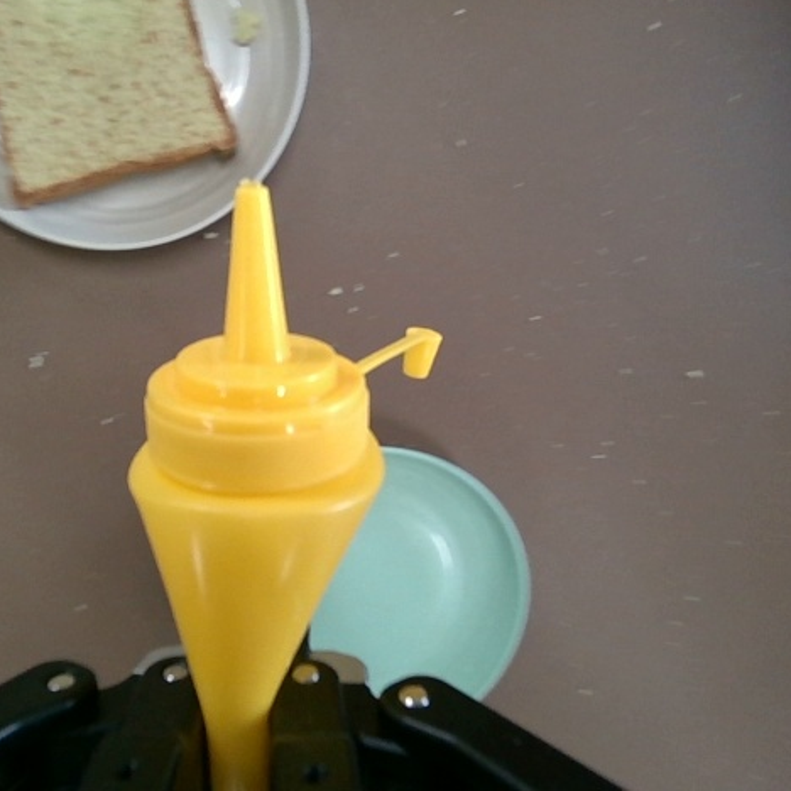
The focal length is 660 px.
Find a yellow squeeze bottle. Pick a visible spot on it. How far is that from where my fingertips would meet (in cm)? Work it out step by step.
Where the fingertips would meet: at (272, 626), depth ≈ 16.4 cm
Yellow squeeze bottle: at (256, 470), depth ≈ 9.3 cm
Ahead = object depth − fingertip depth = 9.3 − 16.4 = -7.1 cm
Right of the fingertips ≈ 0.2 cm
Down from the fingertips ≈ -4.8 cm
Distance = √(ahead² + right² + down²) = √((-7.1)² + 0.2² + (-4.8)²) = 8.6 cm
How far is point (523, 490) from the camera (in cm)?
40.8
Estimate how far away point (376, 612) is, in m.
0.409
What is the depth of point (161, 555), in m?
0.102
